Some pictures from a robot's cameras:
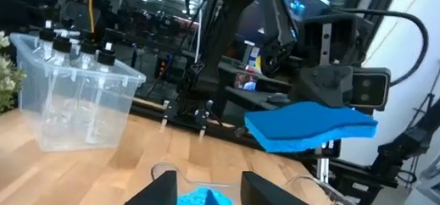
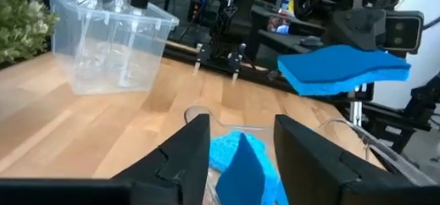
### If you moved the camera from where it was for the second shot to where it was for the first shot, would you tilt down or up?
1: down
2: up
2

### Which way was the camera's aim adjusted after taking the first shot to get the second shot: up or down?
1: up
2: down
2

